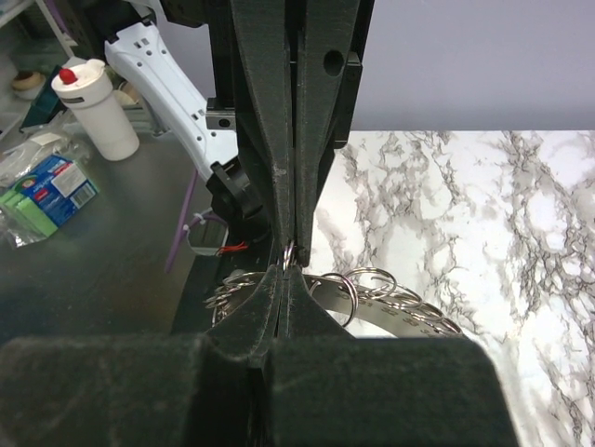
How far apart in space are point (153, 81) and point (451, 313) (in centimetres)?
45.9

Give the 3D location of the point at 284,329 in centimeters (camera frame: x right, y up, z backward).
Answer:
(-0.3, -2.4, -8.4)

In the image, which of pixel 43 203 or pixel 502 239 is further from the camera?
pixel 43 203

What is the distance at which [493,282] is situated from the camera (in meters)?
0.48

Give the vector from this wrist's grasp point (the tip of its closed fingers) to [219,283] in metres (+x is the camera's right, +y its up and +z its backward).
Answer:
(-0.107, -0.062, -0.367)

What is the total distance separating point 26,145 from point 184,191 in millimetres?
306

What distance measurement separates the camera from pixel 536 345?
42.2 cm

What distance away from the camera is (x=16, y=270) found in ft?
1.87

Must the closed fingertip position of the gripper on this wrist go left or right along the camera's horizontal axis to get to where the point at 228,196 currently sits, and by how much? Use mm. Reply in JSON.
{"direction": "left", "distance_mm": 83}

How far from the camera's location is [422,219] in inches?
21.82

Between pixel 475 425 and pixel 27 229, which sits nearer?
pixel 475 425

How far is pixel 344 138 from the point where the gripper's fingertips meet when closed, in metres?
0.09

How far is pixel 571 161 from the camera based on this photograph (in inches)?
23.50

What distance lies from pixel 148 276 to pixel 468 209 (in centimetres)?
49.2

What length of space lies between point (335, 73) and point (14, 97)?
2.98 meters

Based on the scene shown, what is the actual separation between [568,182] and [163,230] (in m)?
0.65

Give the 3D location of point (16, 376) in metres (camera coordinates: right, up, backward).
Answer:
(-0.025, -0.013, -0.032)

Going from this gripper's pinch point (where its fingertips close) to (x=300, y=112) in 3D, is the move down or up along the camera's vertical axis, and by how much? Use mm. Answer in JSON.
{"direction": "up", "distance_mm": 64}

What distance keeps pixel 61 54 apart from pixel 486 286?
2.93 meters

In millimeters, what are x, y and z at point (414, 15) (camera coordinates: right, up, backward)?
(179, 329, -567)

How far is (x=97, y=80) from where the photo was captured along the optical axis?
60.3 cm

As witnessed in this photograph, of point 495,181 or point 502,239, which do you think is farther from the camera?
point 495,181

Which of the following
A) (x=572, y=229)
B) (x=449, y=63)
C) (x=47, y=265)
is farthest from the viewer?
(x=449, y=63)

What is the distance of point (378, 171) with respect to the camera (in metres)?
0.63

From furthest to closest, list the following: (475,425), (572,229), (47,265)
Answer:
(47,265) → (572,229) → (475,425)

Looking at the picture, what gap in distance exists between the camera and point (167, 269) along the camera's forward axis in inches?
21.26

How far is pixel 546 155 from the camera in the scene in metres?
0.61
